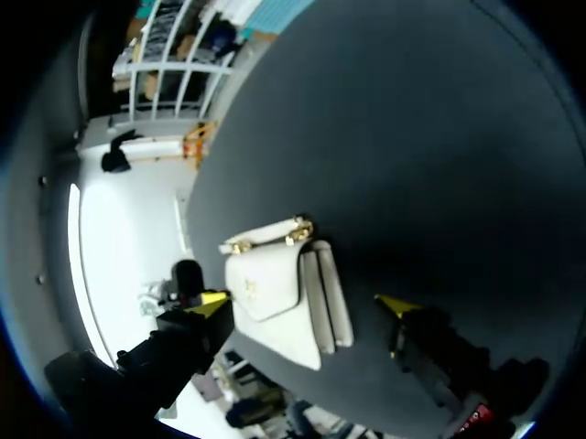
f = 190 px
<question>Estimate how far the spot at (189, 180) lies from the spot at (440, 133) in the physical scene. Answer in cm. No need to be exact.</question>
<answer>323 centimetres</answer>
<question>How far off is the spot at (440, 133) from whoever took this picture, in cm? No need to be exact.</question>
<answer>10 centimetres</answer>
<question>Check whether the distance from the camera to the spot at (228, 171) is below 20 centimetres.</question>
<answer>no</answer>
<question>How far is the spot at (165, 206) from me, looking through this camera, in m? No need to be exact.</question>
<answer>2.31 metres</answer>
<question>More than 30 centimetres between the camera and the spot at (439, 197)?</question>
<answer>no</answer>
